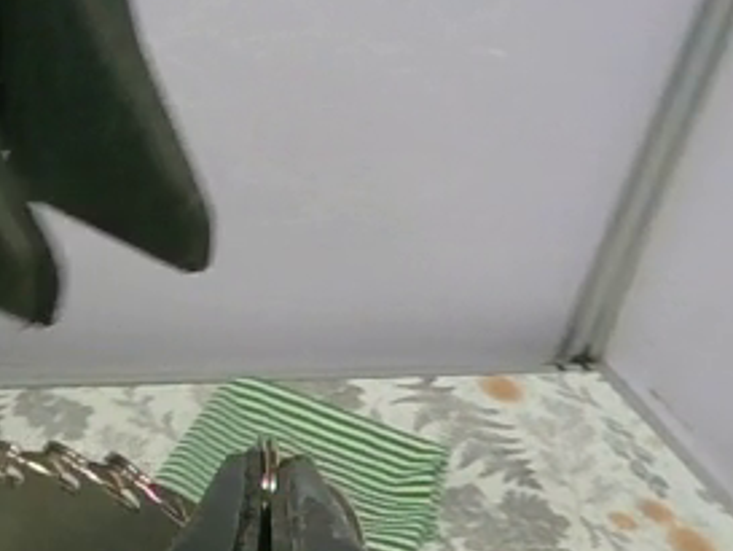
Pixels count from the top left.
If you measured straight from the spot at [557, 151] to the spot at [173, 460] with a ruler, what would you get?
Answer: About 44.6 centimeters, straight-line.
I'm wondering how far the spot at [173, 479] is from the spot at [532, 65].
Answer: Roughly 45.3 centimeters in a straight line.
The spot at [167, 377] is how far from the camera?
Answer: Estimated at 87.5 centimeters.
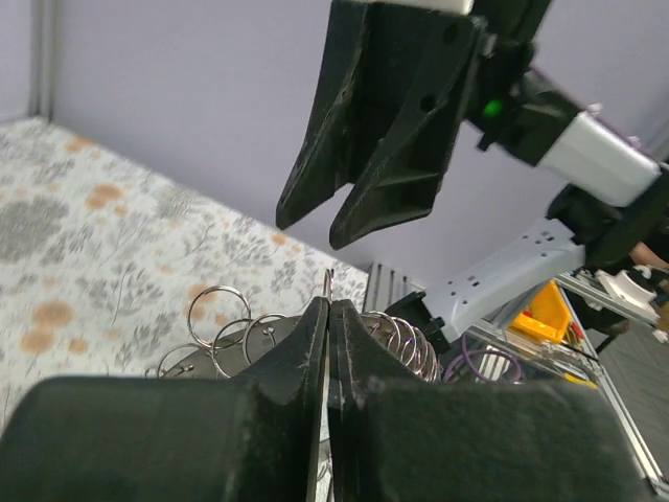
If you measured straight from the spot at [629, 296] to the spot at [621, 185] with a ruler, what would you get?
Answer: About 107.5 centimeters, straight-line.
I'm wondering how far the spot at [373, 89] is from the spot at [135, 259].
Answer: Roughly 48.8 centimeters in a straight line.
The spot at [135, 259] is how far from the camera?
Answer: Estimated at 58.5 centimeters.
